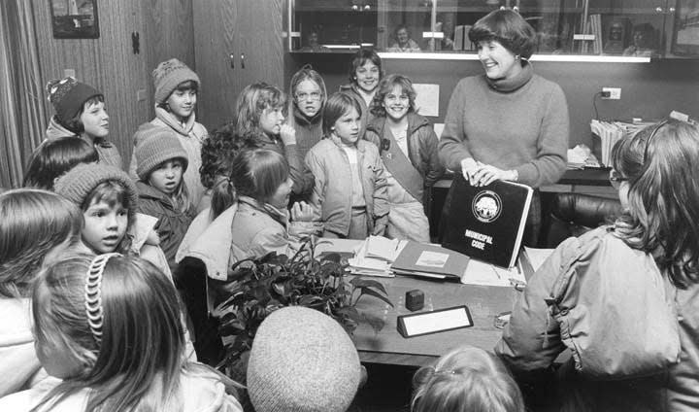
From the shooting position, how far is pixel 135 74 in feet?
12.6

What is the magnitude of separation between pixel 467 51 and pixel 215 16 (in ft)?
5.76

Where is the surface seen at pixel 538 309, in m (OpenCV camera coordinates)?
(0.44, 0.24, 1.51)

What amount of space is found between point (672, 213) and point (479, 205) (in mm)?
1111

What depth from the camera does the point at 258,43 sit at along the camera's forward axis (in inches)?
174

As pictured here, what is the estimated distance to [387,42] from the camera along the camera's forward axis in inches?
175

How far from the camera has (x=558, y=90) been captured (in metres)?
2.57

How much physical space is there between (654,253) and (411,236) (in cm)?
208

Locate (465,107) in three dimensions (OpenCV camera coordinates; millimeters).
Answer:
(491, -417, 2730)

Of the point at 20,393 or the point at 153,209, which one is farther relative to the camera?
the point at 153,209

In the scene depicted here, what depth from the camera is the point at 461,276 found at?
2.28 metres

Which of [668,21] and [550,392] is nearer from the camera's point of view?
[550,392]

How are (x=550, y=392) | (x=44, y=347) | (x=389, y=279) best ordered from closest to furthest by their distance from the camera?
(x=44, y=347), (x=550, y=392), (x=389, y=279)

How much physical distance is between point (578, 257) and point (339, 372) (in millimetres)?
628

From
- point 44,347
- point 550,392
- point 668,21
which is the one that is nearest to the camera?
point 44,347

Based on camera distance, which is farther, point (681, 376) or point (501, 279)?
point (501, 279)

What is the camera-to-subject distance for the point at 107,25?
3.58 m

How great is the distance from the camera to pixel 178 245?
2.66 meters

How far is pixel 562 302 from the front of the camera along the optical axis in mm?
1402

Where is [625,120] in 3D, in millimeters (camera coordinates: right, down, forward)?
(1970, -606, 4598)

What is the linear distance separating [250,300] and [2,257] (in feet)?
2.08

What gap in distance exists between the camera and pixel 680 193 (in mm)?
1305

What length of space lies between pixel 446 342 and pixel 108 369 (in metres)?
1.05
